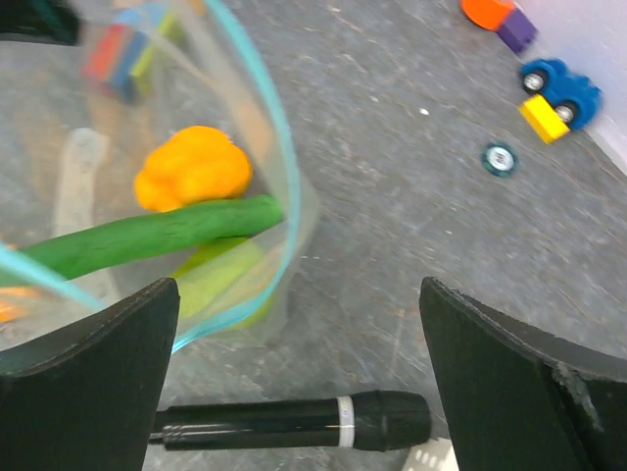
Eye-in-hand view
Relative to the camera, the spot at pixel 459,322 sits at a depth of 11.3 centimetres.
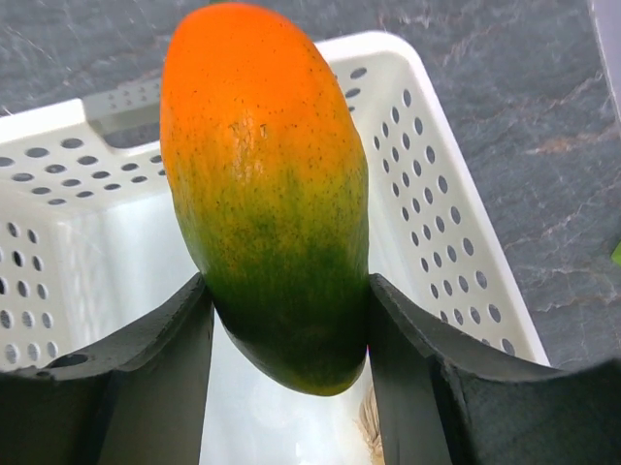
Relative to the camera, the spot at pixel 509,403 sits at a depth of 5.0 centimetres.
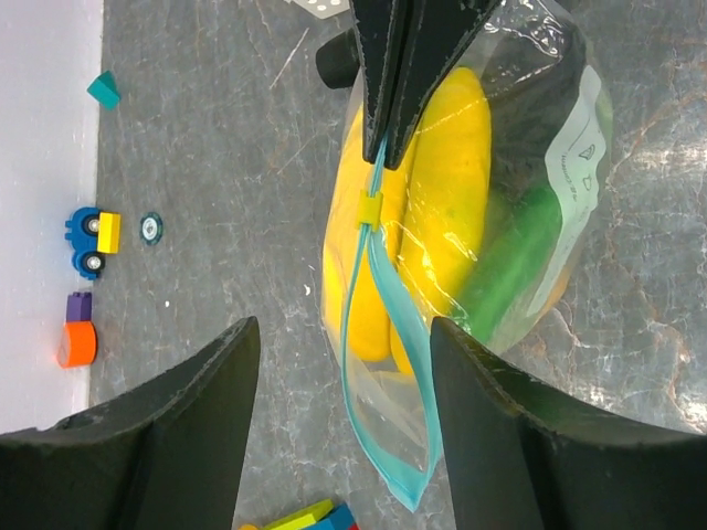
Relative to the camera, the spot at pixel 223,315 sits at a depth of 52.0 centimetres.
